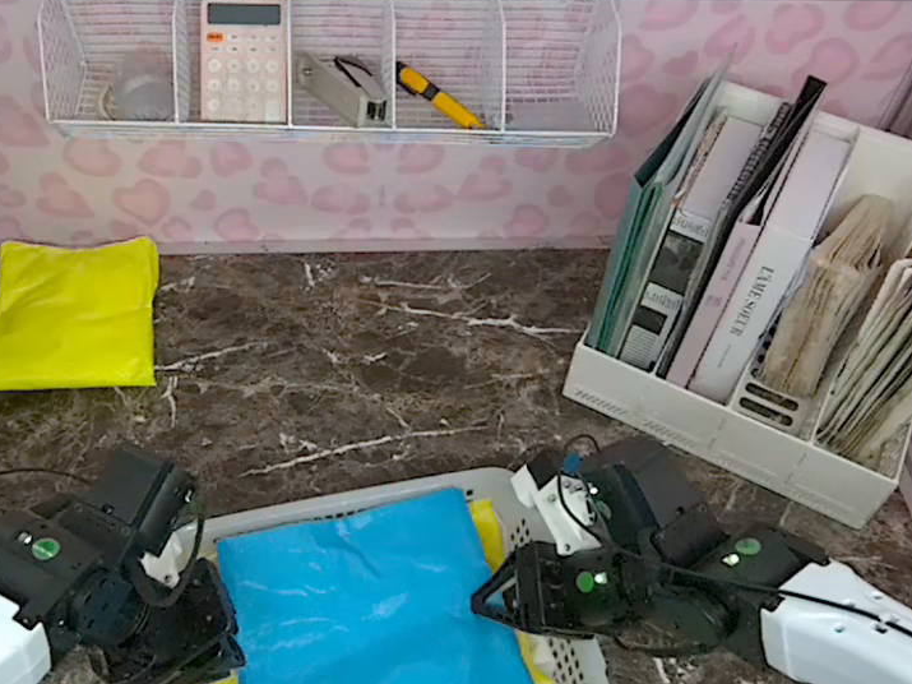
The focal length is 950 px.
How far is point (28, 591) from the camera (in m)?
0.53
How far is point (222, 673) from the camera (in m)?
0.71
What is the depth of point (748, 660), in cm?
59.9
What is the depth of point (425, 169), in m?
1.19
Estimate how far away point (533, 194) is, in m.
1.21
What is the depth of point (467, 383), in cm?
110.1
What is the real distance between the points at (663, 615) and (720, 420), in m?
0.38
